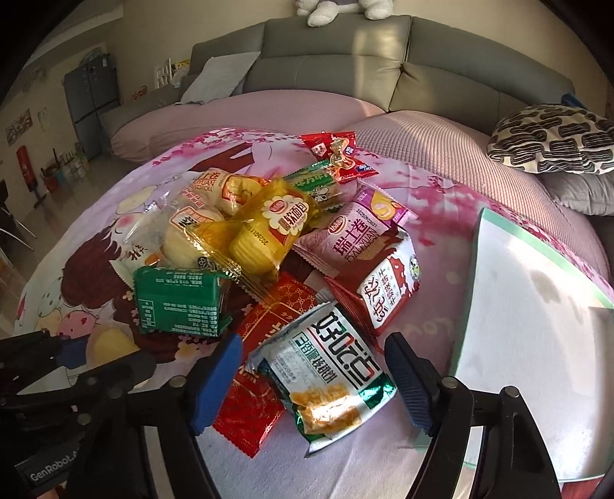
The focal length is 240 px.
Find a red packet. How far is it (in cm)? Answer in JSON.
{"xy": [250, 409], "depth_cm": 11.4}
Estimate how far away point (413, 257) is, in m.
0.151
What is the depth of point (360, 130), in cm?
41.7
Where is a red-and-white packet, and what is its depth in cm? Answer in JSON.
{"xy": [376, 285], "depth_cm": 13.1}
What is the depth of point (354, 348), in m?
0.113
